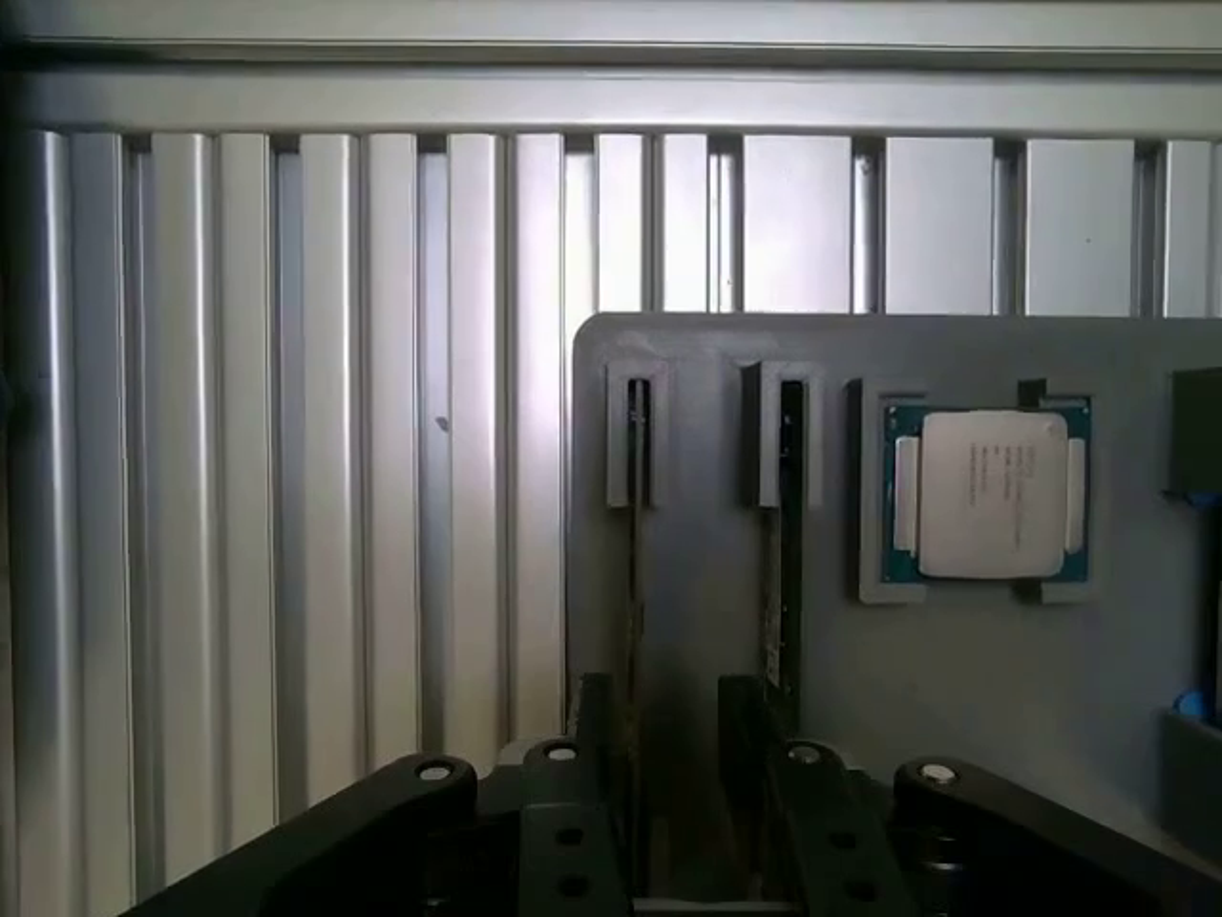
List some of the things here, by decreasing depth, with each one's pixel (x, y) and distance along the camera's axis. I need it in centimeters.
- gray plastic tray: [1062, 698]; 20.3 cm
- black plastic part: [1196, 436]; 19.2 cm

